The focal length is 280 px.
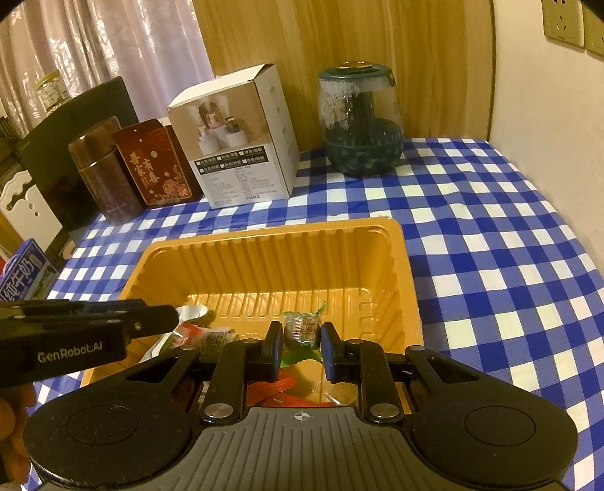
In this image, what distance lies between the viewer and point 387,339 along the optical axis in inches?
8.13

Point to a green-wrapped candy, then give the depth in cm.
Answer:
[301,327], 13.7 cm

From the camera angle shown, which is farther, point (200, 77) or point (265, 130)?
point (200, 77)

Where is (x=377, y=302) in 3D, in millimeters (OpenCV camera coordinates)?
(68, 36, 245)

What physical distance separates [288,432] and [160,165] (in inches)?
18.29

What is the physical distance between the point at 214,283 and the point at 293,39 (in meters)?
0.387

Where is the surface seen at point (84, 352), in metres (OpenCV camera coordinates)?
(-0.090, 0.037, 0.087)

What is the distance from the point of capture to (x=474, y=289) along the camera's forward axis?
0.244m

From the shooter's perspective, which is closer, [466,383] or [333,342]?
[466,383]

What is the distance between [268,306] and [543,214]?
391 mm

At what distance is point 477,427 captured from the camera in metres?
0.045

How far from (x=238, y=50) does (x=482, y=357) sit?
522mm

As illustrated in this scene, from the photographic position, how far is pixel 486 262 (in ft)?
0.860

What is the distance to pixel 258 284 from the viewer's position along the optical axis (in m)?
0.291

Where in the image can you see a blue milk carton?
[23,276]

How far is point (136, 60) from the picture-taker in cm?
95.1

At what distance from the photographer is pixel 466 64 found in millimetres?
345

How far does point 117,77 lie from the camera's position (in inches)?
24.02

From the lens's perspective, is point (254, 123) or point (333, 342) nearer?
point (333, 342)
